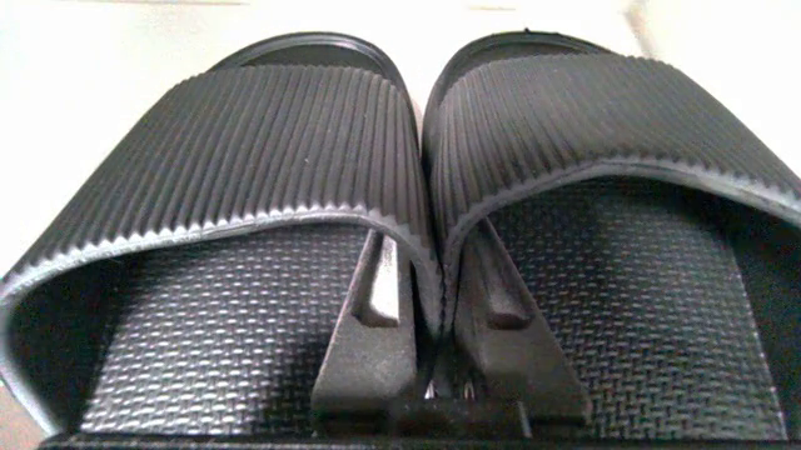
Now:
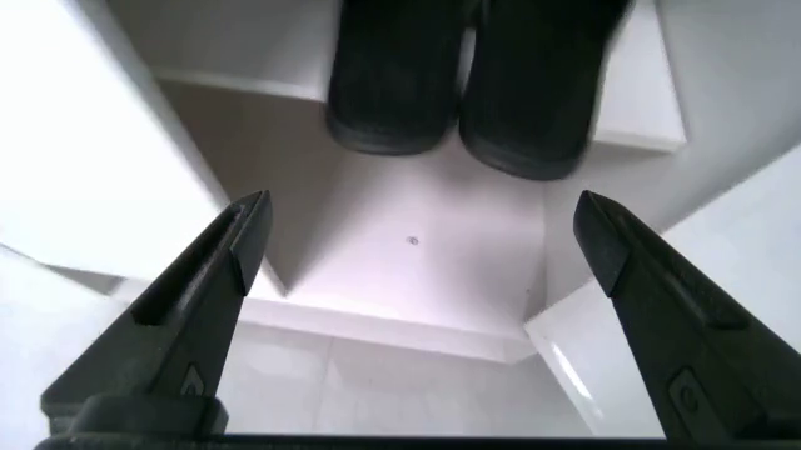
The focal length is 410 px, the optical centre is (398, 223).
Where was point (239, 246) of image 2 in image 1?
on the gripper
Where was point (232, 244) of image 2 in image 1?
on the gripper
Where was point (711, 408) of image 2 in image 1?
on the gripper
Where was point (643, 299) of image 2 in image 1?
on the gripper
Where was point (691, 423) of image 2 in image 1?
on the gripper
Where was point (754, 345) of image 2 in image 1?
on the gripper
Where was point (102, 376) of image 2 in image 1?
on the gripper
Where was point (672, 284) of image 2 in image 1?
on the gripper
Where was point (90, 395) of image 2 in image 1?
on the gripper
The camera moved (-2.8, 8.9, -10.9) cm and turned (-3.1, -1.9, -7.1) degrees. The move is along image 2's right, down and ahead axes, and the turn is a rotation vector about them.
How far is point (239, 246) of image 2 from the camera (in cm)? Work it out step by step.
In image 1: it moves with the camera, so can't triangulate
Depth ≈ 9.8 cm
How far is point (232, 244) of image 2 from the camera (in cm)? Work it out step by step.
In image 1: it moves with the camera, so can't triangulate
Depth ≈ 9.7 cm
